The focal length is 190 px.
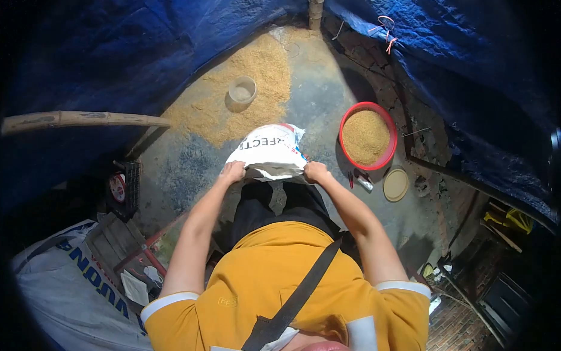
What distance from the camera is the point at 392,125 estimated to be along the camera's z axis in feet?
3.613

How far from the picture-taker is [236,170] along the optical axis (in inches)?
21.98

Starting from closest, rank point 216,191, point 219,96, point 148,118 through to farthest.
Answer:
point 216,191 → point 148,118 → point 219,96

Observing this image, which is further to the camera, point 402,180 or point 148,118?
point 402,180

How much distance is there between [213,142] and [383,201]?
1377mm

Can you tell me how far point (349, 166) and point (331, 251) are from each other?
1064 mm

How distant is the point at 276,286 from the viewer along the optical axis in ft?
0.708

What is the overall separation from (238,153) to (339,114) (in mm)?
795

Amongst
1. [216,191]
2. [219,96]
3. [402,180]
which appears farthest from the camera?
[402,180]

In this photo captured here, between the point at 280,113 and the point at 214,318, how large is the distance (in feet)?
3.875

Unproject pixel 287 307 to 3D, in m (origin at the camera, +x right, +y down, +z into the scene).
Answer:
(0.008, 0.160, 0.183)

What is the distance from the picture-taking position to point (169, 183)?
126.2 centimetres

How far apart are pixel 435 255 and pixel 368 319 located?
2.338 m

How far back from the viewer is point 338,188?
437 mm

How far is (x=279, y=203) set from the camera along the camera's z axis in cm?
128.1

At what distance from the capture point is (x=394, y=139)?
1.120m

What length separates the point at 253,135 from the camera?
0.824 m

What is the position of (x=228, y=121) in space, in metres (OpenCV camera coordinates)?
(-0.348, -0.365, 1.178)

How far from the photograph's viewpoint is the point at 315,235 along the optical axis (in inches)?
14.02

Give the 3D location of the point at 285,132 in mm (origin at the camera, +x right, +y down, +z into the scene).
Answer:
(28, -226, 966)

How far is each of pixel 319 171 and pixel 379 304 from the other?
1.293 ft

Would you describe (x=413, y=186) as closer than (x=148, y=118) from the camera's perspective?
No
